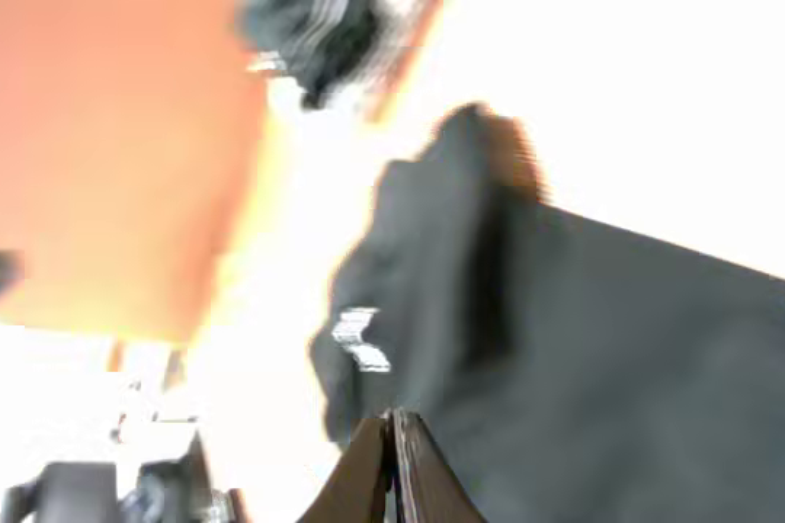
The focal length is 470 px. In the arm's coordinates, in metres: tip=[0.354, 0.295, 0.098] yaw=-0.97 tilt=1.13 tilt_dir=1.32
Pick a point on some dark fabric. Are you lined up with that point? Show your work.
Dark fabric: at (627, 376)
Where the gripper would land if lowered vertically: (653, 427)
Offset right in the picture ≈ -0.005 m
Offset up in the picture ≈ 0.016 m
Picture right, in the arm's axes = (cos(yaw), sin(yaw)) = (cos(-0.97), sin(-0.97)) = (0.565, -0.825)
Picture up, in the arm's axes = (-sin(yaw), cos(yaw)) = (0.825, 0.565)
Move = offset right × picture right + offset up × picture up = -0.005 × (0.565, -0.825) + 0.016 × (0.825, 0.565) = (0.010, 0.013) m
Goal = tip + move = (0.354, 0.295) + (0.010, 0.013) = (0.364, 0.308) m
Distance to move = √(0.010² + 0.013²) = 0.016 m
Lined up (within 0.02 m)? 0.016 < 0.02, so yes
